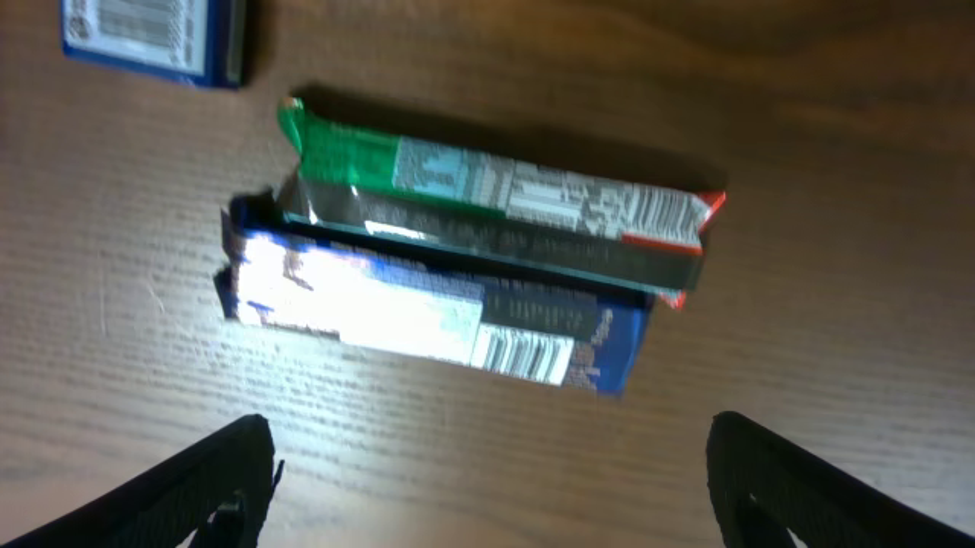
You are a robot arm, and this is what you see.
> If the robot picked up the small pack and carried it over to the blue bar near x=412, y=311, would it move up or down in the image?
down
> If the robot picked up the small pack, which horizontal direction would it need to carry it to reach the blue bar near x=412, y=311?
right
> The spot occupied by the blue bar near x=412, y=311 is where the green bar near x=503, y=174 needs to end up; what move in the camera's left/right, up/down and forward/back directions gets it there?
2.7 centimeters left, 3.9 centimeters down, 1.1 centimeters forward
